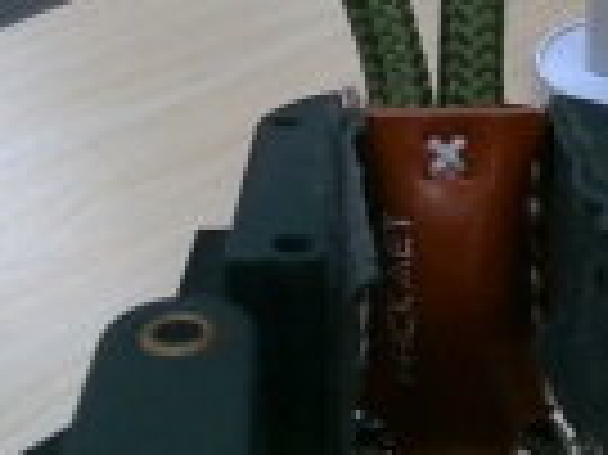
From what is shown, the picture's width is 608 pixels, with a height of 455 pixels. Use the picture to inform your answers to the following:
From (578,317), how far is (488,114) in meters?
0.022

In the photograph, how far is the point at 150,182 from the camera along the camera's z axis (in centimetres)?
37.2

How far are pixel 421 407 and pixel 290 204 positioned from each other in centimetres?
2.8

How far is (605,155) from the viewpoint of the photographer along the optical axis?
0.090 meters

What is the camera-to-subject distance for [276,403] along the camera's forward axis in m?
0.081

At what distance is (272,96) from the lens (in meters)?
0.399

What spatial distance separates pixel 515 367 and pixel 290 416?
0.096 feet

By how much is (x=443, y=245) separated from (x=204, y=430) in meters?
0.040

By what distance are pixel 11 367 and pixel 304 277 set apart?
0.854 ft

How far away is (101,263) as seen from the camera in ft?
1.129

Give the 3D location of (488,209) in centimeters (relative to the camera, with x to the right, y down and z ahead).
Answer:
(1.8, -0.2, 9.7)

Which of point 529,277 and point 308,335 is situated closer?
point 308,335

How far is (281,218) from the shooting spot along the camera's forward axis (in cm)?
8.2

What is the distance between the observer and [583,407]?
0.089 m

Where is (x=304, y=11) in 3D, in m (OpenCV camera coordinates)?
(0.000, -0.100, 0.444)

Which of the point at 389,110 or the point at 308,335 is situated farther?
the point at 389,110

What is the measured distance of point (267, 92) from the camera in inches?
15.80

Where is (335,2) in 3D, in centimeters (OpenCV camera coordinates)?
(1.5, -10.5, 44.6)

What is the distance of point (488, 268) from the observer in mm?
97
